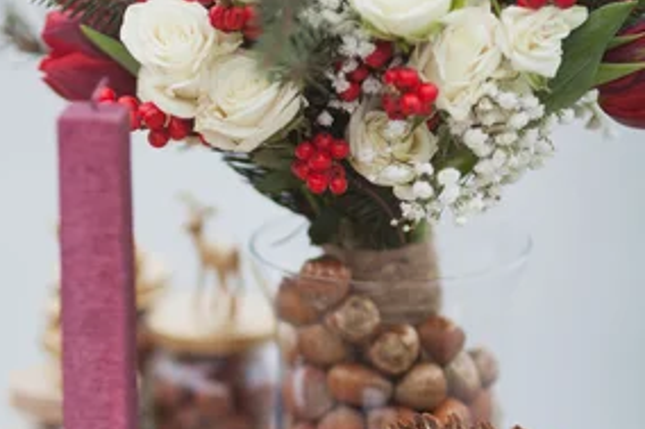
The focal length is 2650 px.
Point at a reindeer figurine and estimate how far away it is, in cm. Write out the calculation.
Position in the image: (214, 259)
Edge pixels: (187, 194), (232, 318)
Apparent size = sqrt((232 - 187)^2 + (318 - 194)^2) = 132 px
True size: about 7.2 cm
Depth = focal length * true size / apparent size = 2650 * 7.2 / 132 = 144.5 cm
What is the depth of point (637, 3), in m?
1.095
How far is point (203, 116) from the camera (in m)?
1.093
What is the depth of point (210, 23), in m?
1.085
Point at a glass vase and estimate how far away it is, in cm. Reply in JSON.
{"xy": [375, 364], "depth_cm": 116.8}
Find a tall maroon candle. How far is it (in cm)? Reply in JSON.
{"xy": [101, 421], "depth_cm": 100.4}
